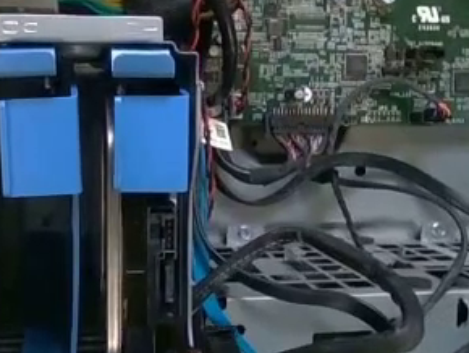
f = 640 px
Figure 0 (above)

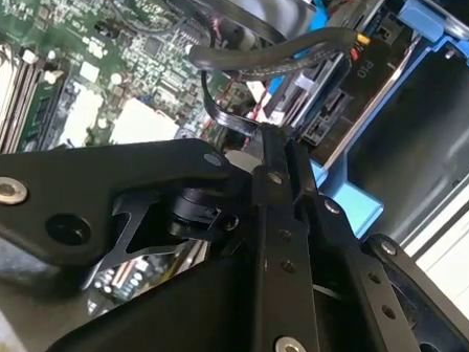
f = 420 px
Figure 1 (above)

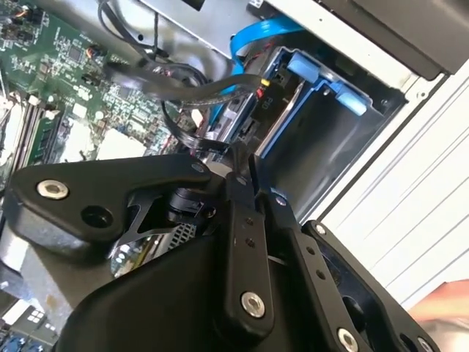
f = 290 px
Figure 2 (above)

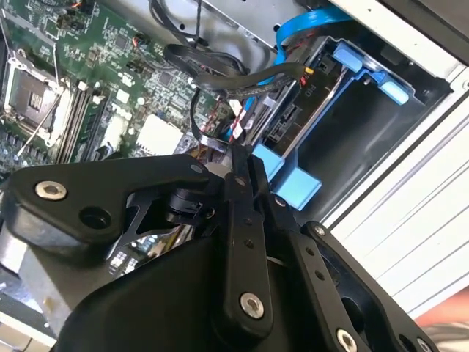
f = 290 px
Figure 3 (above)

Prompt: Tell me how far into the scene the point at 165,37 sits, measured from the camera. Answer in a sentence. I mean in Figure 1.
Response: As far as I can tell, the point at 165,37 is 0.305 metres from the camera.

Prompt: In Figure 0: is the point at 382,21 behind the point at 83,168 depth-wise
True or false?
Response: true

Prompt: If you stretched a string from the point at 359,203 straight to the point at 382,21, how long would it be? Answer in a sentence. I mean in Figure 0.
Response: The 3D distance between the point at 359,203 and the point at 382,21 comes to 0.093 metres.

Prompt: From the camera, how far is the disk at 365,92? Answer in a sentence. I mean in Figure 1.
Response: The disk at 365,92 is at a depth of 0.161 metres.

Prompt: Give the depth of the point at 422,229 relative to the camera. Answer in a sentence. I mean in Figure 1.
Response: The image puts the point at 422,229 at a depth of 0.168 metres.

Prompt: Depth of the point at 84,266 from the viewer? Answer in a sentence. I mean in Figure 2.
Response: The distance from the camera to the point at 84,266 is 0.069 metres.

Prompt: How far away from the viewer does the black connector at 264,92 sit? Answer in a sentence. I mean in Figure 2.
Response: The depth of the black connector at 264,92 is 0.161 metres.

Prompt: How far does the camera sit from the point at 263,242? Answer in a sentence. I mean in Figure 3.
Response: Relative to the camera, the point at 263,242 sits at a depth of 0.088 metres.

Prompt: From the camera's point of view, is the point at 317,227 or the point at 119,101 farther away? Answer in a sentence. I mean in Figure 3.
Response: Of the pair the point at 119,101 and the point at 317,227, the one farther out is the point at 119,101.

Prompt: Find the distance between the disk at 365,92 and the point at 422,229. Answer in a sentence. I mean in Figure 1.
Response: The segment joining the disk at 365,92 and the point at 422,229 has a length of 0.062 metres.

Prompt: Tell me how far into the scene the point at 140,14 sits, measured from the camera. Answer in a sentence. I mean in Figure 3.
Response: The point at 140,14 appears at a camera distance of 0.304 metres.

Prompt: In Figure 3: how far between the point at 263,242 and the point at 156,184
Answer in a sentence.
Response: The direct distance between the point at 263,242 and the point at 156,184 works out to 0.038 metres.

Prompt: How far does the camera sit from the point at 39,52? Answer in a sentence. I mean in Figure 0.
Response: As far as I can tell, the point at 39,52 is 0.157 metres from the camera.

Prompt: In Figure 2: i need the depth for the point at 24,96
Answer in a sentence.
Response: The point at 24,96 appears at a camera distance of 0.310 metres.

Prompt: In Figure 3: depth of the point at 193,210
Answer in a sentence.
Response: Measured from the camera, the point at 193,210 is 0.111 metres away.

